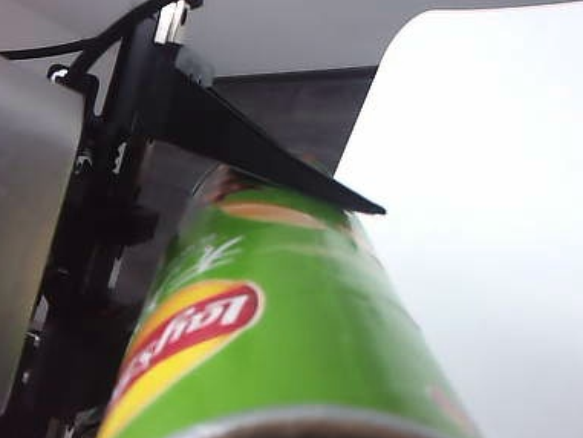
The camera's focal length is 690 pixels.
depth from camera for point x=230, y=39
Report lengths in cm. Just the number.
212.2
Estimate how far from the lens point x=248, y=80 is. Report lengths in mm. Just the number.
2698
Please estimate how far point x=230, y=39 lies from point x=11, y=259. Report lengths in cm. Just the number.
205.0
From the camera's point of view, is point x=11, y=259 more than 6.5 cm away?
Yes
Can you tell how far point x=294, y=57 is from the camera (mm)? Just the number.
2047
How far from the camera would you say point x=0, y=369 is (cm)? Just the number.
16.0
